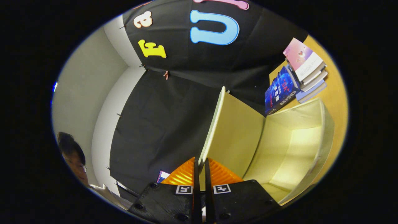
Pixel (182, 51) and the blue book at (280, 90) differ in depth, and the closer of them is the blue book at (280, 90).
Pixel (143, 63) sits 1093 mm from the camera.
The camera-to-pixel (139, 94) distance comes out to 1160 mm.
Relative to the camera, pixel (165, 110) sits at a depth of 1048 mm.
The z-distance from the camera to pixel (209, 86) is 1069 mm.
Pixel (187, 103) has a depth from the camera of 1045 mm.
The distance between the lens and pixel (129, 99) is 1154 mm.
